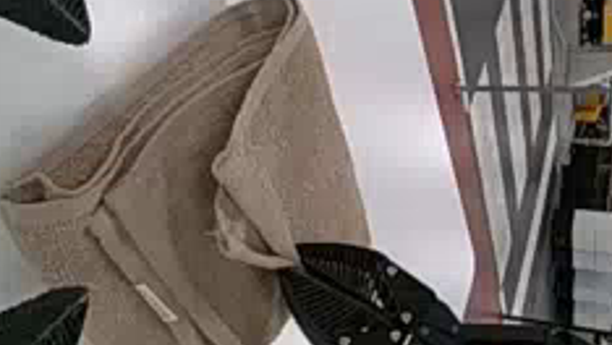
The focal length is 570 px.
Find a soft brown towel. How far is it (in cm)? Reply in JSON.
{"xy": [163, 213], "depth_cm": 28.8}
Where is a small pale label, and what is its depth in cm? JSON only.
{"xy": [150, 296], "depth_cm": 28.7}
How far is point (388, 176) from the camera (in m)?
0.605
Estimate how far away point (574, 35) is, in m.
8.141
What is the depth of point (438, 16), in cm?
322.9
